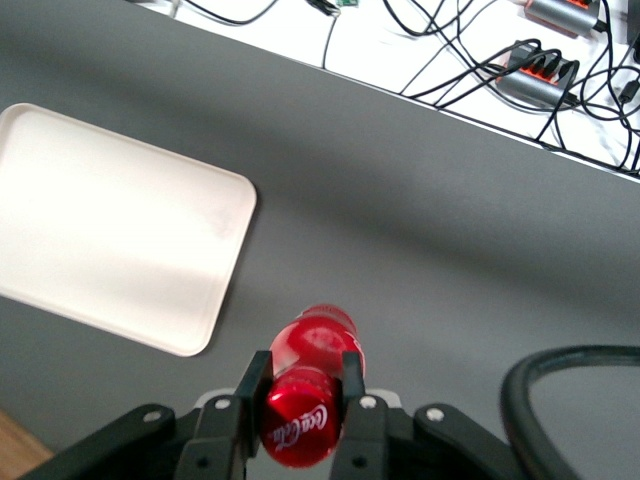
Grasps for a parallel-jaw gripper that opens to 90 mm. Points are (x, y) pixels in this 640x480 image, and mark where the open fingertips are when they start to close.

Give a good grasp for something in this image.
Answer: [[517, 94], [540, 36]]

